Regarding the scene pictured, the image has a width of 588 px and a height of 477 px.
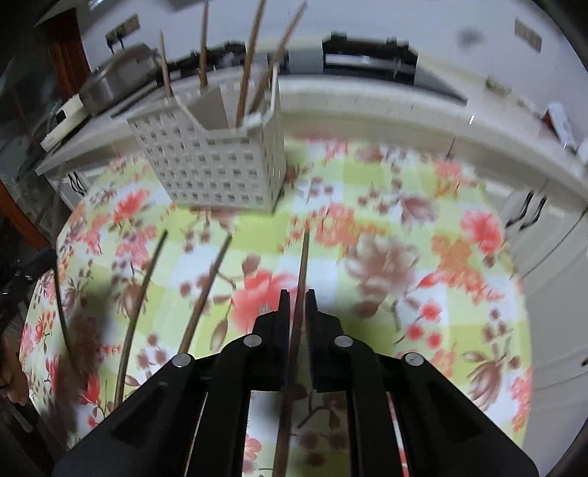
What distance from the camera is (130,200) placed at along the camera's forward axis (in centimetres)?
30.5

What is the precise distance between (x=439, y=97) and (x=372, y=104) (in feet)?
0.45

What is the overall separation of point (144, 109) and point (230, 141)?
0.315 feet

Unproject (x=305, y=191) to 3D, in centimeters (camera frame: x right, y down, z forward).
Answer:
(1.3, -6.4, 27.5)

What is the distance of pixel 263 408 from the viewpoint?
0.14 metres

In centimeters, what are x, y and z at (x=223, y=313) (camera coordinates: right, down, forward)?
(-6.6, 6.5, 19.3)

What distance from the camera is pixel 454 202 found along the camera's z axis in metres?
0.25

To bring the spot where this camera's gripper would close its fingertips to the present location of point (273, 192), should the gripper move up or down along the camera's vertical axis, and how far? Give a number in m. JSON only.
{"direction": "up", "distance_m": 0.091}

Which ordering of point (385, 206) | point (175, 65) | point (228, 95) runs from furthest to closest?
point (175, 65), point (385, 206), point (228, 95)

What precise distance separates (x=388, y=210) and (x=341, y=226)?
63 mm

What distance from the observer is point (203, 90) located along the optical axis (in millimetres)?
195

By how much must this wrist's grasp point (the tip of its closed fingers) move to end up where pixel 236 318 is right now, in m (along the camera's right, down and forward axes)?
(-0.053, 0.031, 0.060)

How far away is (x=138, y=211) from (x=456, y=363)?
44.4cm

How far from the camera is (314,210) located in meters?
0.26

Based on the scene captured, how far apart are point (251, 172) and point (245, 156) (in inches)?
0.77

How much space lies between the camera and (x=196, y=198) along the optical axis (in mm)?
252

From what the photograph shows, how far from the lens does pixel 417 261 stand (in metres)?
0.21

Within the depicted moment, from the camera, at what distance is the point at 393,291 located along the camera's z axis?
193 mm

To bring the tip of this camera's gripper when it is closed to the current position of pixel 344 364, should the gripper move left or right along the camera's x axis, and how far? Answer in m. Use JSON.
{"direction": "right", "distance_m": 0.017}

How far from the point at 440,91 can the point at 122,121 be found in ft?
2.01

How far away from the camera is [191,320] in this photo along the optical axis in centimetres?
18.8

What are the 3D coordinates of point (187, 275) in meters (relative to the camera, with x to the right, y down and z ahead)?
(-0.114, 0.034, 0.217)

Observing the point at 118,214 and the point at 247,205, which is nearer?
the point at 247,205

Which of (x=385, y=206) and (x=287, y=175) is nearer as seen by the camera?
(x=385, y=206)

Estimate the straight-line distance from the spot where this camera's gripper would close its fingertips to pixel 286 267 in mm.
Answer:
88

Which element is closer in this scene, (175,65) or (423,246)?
(423,246)

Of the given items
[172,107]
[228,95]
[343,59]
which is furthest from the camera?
[343,59]
